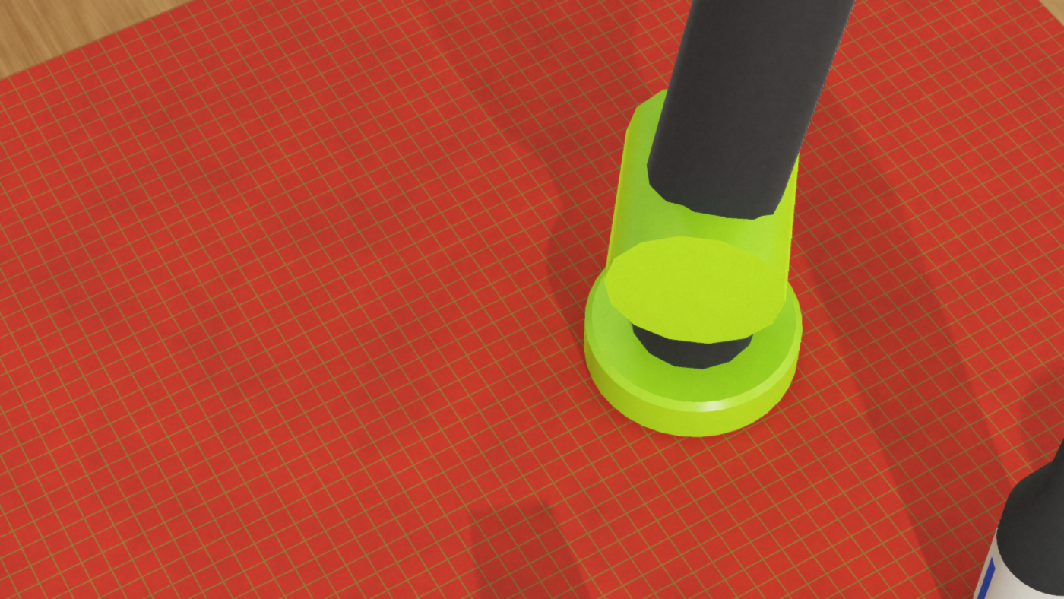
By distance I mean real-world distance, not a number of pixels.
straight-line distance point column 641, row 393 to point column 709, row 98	0.24 m.
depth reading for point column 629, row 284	1.17 m.
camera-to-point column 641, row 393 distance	1.25 m.
